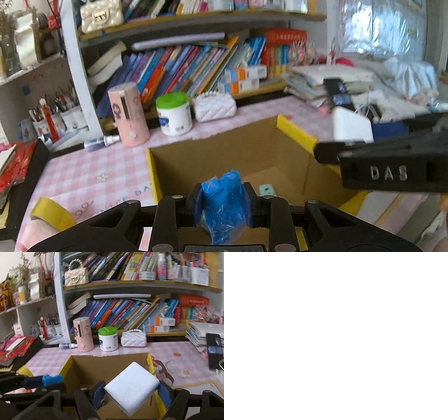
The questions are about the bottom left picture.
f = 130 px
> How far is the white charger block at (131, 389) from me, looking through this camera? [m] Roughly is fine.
0.12 m.
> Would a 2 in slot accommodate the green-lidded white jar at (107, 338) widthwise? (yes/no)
No.
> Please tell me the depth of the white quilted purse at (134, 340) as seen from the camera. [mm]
629 mm.
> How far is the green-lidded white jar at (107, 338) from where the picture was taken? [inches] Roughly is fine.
23 in.
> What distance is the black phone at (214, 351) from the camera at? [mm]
460 mm.
